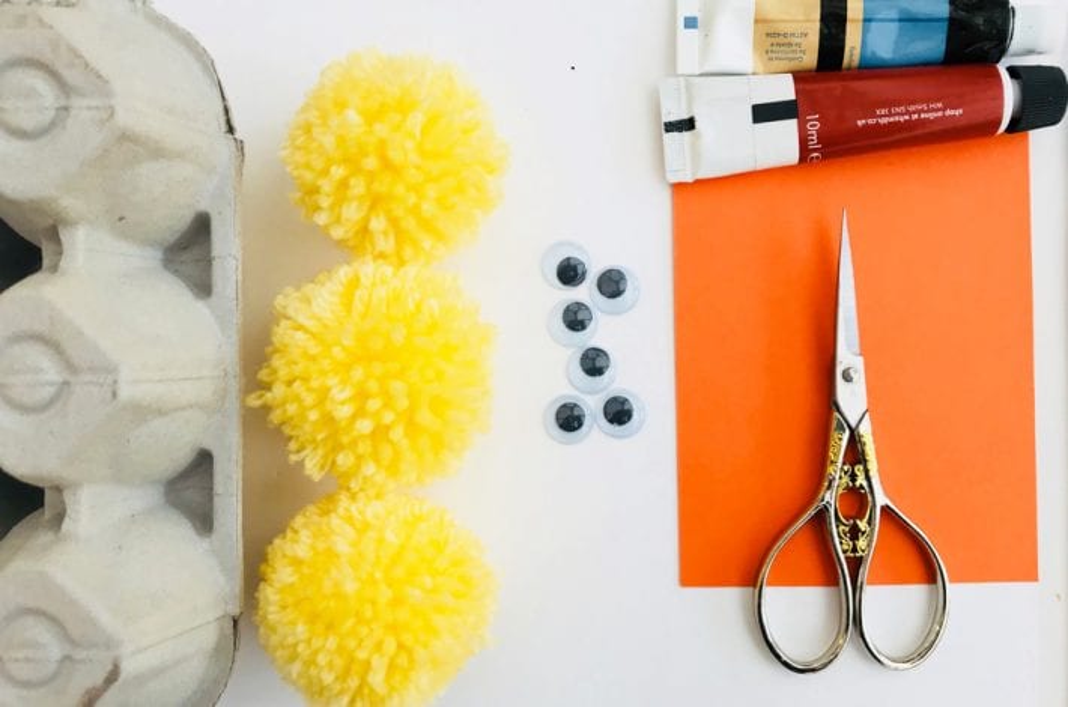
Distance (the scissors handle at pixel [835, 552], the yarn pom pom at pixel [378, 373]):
12 centimetres
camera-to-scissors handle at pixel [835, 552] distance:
33 centimetres
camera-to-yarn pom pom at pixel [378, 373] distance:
30 centimetres
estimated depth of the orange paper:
34 centimetres
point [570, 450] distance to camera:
34 centimetres
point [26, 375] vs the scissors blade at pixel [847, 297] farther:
The scissors blade at pixel [847, 297]
